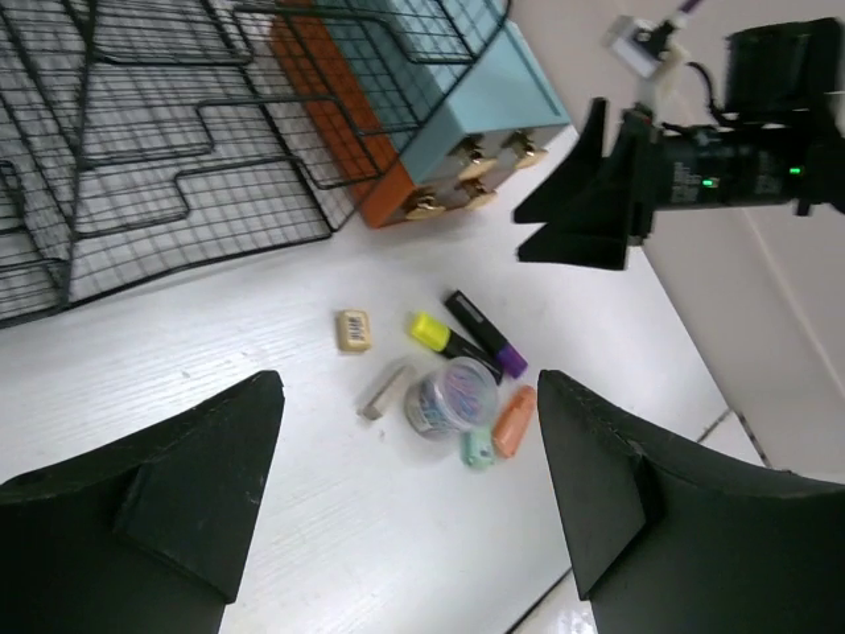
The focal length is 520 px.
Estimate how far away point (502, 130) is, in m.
0.420
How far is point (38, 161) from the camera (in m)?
0.348
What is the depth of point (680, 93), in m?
0.718
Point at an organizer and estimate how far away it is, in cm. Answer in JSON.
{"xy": [165, 144], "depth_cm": 40.6}
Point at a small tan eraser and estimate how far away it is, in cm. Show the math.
Pixel: (353, 322)
Opposite edges: (352, 310), (355, 352)
Size in pixels = √((355 - 352)² + (352 - 310)²) = 42 px
True size ≈ 3.6 cm
Depth = focal length · true size / size in pixels = 520 · 3.6 / 42 = 44.6 cm
